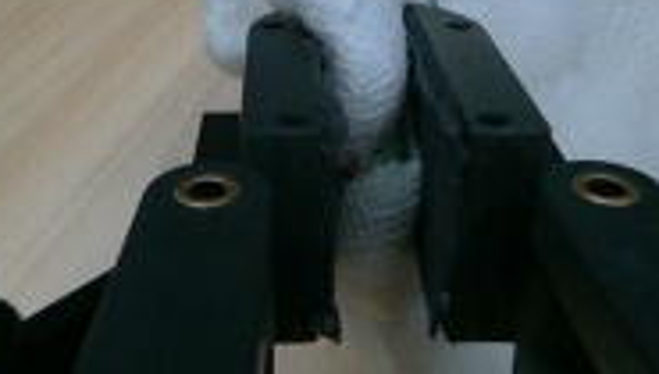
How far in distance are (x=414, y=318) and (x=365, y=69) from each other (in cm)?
3.4

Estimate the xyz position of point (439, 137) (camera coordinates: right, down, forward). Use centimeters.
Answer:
(1.2, -0.6, 8.6)

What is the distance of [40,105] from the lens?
0.211 m

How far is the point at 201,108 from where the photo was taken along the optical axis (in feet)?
0.682

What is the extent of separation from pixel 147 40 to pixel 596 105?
5.63 inches

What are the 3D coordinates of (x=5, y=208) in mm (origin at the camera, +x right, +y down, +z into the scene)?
(-83, 5, 198)

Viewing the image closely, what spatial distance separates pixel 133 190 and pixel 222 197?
13.2cm

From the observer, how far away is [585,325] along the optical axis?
0.065 metres

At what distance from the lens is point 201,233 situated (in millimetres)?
68

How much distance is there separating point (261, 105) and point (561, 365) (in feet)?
0.129

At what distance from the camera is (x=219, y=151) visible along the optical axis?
8.9cm

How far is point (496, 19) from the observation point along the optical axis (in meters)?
0.104

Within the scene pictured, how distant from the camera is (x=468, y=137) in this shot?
0.255 ft

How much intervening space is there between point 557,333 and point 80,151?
0.156 metres

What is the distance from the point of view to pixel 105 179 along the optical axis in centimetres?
20.0

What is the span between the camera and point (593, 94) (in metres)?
0.112

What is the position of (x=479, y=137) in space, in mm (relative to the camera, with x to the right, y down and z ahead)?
(15, -5, 77)
